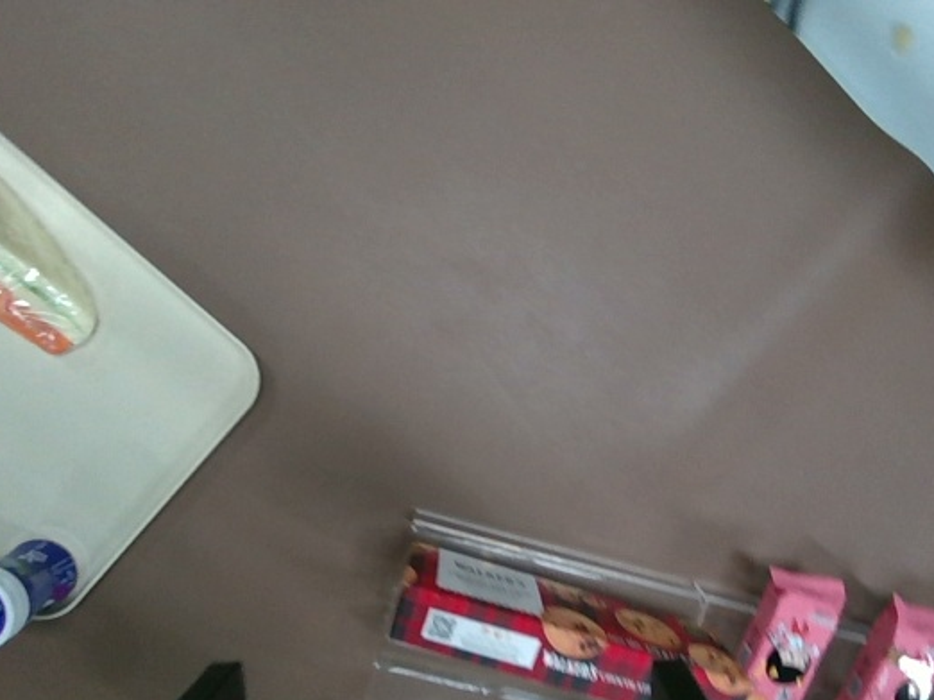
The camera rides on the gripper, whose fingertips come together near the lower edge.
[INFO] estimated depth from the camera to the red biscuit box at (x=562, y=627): 43 centimeters
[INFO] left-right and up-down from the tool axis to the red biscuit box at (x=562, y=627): Right 5 centimeters, down 11 centimeters
